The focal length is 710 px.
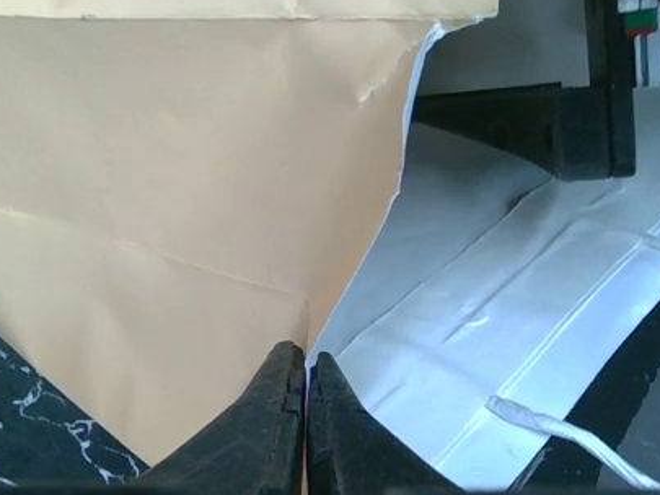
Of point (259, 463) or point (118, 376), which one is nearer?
point (259, 463)

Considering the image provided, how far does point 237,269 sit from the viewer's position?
161 mm

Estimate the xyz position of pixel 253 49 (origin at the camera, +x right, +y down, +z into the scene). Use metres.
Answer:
(-0.016, -0.041, 0.149)

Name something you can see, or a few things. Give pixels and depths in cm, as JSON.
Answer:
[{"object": "bag", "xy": [160, 166], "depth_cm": 17.1}]

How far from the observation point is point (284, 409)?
103mm

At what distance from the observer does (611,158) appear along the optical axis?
6.47 inches

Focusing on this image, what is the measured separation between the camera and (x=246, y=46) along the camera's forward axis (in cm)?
14.9

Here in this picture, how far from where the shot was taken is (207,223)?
6.52 inches

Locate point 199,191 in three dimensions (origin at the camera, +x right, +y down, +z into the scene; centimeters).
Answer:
(-3.1, -1.3, 16.6)

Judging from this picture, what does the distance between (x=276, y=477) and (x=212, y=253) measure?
93 mm

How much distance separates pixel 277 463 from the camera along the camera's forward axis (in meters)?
0.08

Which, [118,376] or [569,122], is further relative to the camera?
[118,376]

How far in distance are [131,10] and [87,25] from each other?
1.4 centimetres

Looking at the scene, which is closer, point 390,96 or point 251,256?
point 390,96

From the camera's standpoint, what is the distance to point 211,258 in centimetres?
16.6

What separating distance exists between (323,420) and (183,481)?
0.03 m

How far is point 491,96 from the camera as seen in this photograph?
0.656ft
